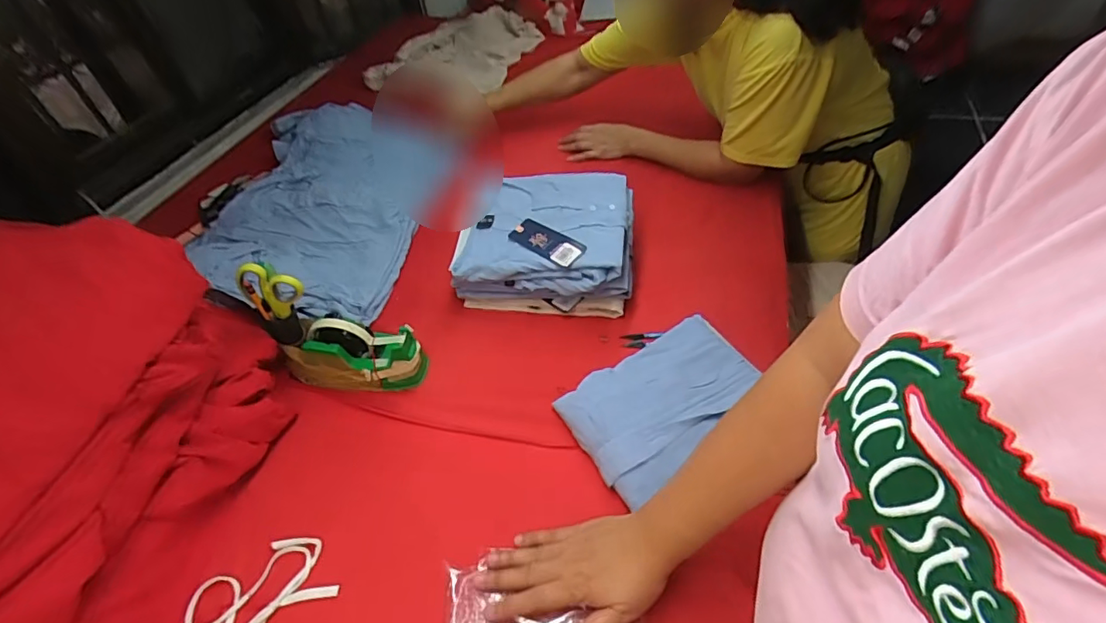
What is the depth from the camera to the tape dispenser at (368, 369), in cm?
70.3
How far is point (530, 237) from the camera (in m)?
0.768
